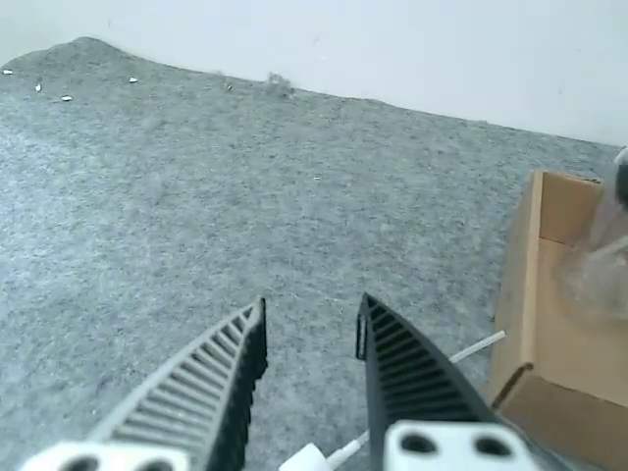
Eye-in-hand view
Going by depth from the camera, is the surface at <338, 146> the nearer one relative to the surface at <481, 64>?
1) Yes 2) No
1
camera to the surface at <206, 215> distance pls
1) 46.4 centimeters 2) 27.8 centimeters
2
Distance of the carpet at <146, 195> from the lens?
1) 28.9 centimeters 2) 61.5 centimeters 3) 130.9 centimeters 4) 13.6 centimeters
1
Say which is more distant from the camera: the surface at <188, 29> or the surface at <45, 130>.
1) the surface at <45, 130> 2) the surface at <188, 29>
2
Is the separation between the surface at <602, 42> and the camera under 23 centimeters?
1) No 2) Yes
1
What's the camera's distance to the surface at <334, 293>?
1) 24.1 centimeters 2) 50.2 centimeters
1
